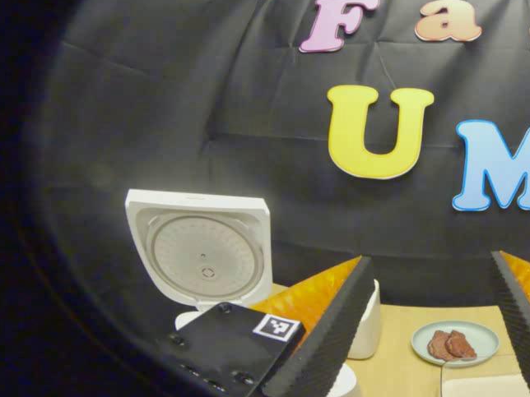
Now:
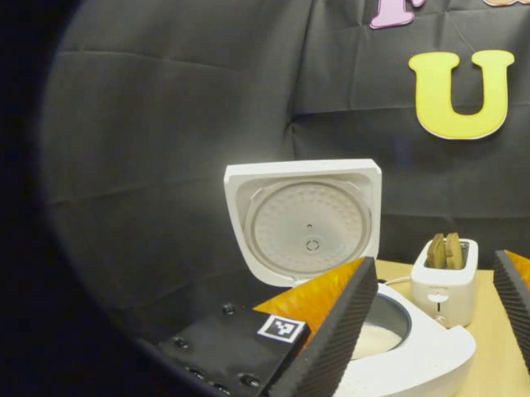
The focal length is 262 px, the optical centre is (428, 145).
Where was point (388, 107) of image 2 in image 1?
[302, 137]
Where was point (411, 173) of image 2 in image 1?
[320, 207]
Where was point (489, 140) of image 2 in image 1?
[398, 181]
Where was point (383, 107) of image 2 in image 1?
[297, 136]
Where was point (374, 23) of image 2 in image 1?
[303, 46]
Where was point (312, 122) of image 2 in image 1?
[228, 143]
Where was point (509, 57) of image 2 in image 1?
[428, 97]
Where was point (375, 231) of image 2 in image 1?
[267, 266]
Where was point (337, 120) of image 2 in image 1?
[252, 144]
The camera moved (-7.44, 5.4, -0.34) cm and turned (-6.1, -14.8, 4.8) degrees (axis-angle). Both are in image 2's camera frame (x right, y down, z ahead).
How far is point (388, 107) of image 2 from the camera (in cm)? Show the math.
In image 1: (302, 137)
Lens distortion: too large to triangulate
Depth ~ 91.8 cm
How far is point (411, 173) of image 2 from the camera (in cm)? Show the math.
In image 1: (320, 207)
Lens distortion: too large to triangulate
Depth ~ 89.2 cm
